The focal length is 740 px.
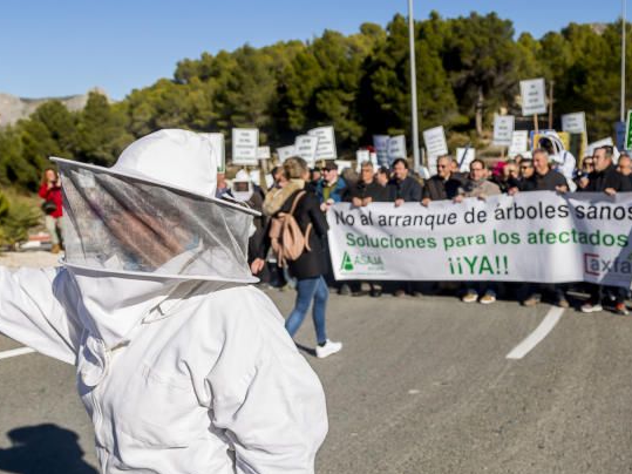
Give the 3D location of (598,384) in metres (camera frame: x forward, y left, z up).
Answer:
(5.99, -2.32, -1.20)

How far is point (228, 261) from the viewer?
1869mm

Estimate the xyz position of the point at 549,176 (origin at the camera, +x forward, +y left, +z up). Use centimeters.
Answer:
(1004, -315, 81)

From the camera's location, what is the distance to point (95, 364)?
1.92m

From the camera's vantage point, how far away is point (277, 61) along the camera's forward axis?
8029 centimetres

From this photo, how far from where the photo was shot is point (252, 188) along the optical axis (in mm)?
13965

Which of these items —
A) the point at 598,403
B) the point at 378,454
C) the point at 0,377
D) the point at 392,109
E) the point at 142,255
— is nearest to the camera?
the point at 142,255

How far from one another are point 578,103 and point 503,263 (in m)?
52.8

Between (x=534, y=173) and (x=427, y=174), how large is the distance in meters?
7.86

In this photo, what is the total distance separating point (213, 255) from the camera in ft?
6.08

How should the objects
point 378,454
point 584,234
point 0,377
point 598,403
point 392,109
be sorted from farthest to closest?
point 392,109
point 584,234
point 0,377
point 598,403
point 378,454

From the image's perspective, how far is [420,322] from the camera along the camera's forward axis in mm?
8850

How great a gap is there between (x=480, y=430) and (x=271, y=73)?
228 feet

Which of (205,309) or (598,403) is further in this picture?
(598,403)

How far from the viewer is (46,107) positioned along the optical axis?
64295mm

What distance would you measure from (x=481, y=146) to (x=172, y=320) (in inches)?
2197

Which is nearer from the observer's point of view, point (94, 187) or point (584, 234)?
point (94, 187)

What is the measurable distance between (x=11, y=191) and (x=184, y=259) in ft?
94.9

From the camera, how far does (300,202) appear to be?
7.49 meters

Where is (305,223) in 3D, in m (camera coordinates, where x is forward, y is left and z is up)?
(7.46, 0.10, 0.13)

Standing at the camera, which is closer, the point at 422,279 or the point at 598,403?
the point at 598,403

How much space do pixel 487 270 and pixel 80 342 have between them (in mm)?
8453

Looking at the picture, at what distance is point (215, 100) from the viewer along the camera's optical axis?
74.3 m
